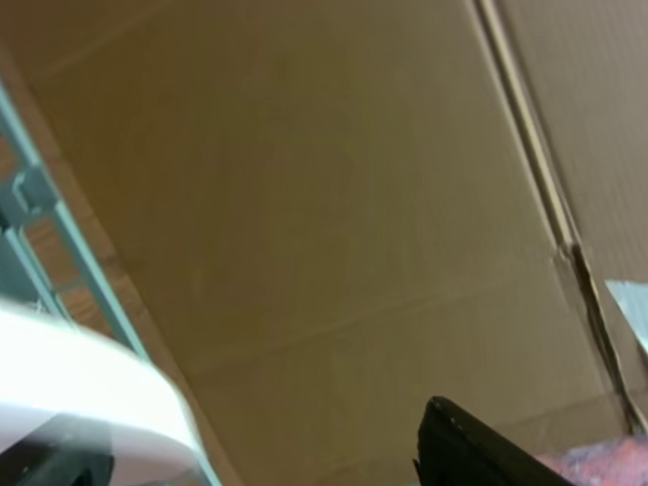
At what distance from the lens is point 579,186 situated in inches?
17.47

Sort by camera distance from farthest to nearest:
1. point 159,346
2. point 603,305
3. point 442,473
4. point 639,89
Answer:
point 159,346, point 603,305, point 639,89, point 442,473

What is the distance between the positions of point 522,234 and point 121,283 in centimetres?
40.1

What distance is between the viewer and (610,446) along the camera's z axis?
1.695ft

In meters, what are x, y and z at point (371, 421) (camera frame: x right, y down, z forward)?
(0.052, 0.199, 0.539)

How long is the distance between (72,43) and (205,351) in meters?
0.351

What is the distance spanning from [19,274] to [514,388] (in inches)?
18.35

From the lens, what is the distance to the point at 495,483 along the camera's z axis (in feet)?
0.226

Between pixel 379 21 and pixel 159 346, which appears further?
pixel 159 346

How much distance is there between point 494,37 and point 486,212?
0.495 ft

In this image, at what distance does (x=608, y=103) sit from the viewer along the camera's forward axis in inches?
16.63

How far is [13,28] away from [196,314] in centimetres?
34.1

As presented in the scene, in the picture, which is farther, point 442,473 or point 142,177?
point 142,177

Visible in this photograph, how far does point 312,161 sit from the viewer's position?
46.7 cm

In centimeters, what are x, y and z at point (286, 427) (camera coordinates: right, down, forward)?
(-4.5, 21.5, 55.3)

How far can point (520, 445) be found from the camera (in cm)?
52.8

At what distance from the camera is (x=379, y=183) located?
46.6 cm

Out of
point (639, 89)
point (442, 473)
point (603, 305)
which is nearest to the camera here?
point (442, 473)

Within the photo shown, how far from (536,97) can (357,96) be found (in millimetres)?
150

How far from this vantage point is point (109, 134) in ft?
1.534

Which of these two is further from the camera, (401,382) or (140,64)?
(401,382)

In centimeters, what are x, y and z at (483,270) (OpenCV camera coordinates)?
(15.0, 2.6, 47.7)

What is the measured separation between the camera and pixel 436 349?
0.506 m
